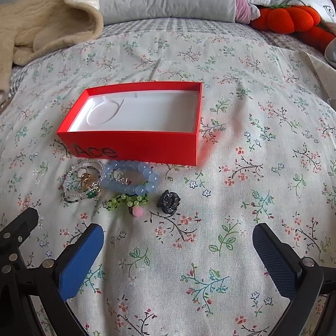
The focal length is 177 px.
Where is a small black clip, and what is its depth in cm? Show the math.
Pixel: (170, 200)
Opposite edges: (164, 212), (173, 191)
Size in pixels = sqrt((173 - 164)^2 + (212 - 191)^2) = 23 px
Actual size ≈ 2.4 cm
Depth = focal length * actual size / size in pixels = 177 * 2.4 / 23 = 18.5 cm
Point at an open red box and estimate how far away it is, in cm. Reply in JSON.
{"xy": [139, 145], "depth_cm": 18.9}
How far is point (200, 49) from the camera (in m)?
0.367
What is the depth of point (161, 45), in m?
0.371
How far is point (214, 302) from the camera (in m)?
0.136
